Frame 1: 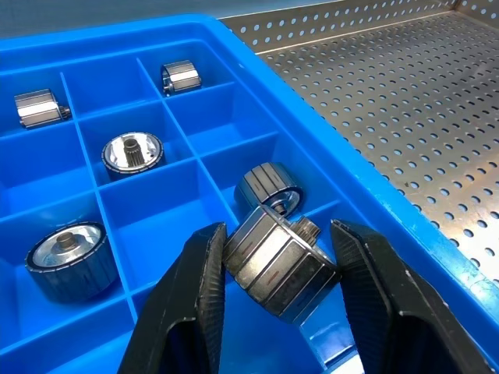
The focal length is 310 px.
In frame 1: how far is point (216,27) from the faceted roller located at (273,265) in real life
17.9 centimeters
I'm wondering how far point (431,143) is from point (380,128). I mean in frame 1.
4.9 centimeters
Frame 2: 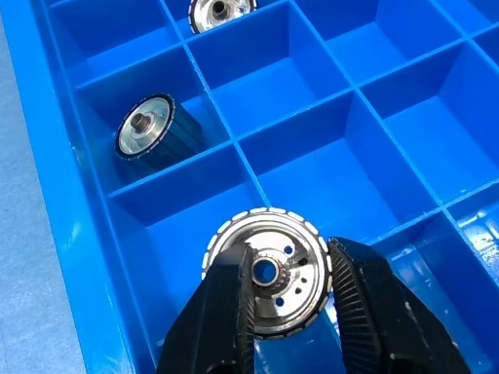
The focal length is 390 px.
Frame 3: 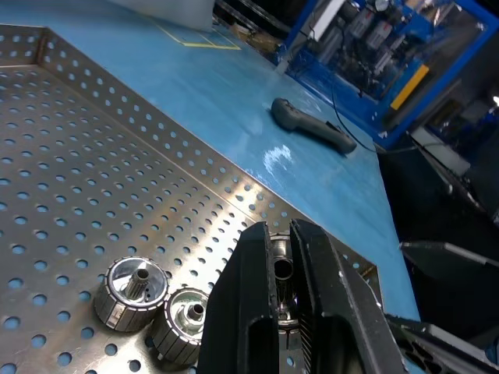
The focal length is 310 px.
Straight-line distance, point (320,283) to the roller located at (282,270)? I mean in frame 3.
2.4 centimeters
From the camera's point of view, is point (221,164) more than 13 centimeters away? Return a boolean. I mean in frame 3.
true
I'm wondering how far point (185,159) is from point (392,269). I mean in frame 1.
11.7 centimeters
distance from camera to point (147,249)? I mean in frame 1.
16.8 centimeters
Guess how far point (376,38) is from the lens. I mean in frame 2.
21.0 centimeters
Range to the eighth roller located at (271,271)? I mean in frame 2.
10.7 centimeters
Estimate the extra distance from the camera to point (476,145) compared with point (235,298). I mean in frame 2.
10.5 centimeters
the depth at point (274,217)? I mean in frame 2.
11.0 centimeters
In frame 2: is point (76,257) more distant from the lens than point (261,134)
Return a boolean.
false
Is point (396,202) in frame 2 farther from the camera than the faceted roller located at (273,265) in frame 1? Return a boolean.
true
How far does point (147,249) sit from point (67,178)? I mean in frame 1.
7.1 centimeters
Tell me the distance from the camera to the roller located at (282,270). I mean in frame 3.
9.1 centimeters
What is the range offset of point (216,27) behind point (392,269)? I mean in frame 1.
13.5 centimeters
